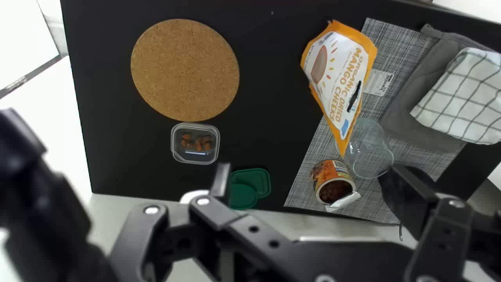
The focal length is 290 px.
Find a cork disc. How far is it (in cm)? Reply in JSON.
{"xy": [185, 71], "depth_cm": 49.3}
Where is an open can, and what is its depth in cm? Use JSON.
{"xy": [328, 176], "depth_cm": 57.6}
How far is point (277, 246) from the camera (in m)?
0.083
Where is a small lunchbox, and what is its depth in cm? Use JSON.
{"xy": [177, 150], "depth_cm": 59.4}
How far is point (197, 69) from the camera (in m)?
0.492
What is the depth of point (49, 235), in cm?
6.7
